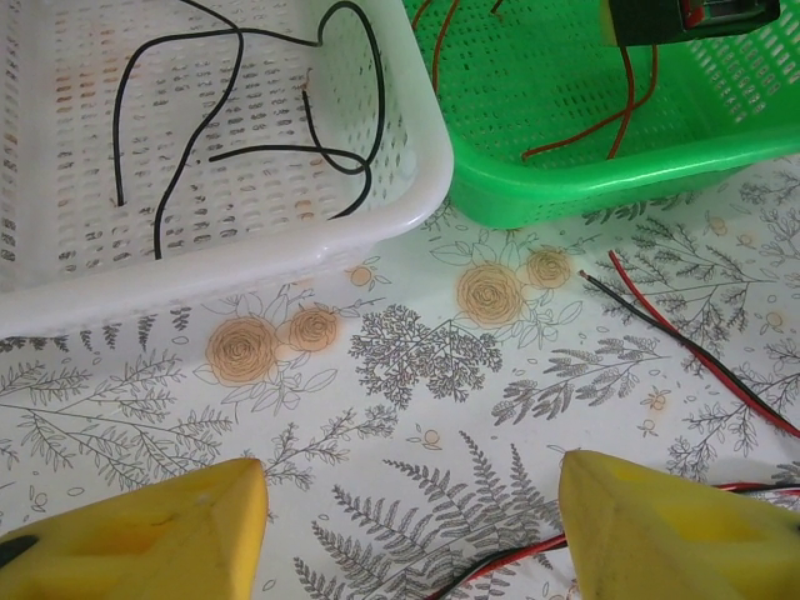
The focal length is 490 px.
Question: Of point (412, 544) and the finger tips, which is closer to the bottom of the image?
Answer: Point (412, 544) is nearer the bottom of the image than the finger tips.

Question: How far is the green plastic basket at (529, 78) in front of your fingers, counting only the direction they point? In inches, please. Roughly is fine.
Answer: Something like 13 inches.

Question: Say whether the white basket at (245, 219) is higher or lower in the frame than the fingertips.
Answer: The white basket at (245, 219) is higher in the frame.

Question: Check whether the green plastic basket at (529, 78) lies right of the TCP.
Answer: Yes.

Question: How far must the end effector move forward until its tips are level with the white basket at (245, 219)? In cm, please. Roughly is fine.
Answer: Looks like 22 centimetres.

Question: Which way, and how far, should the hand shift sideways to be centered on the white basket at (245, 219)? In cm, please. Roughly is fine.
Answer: It comes to 10 centimetres to the left.

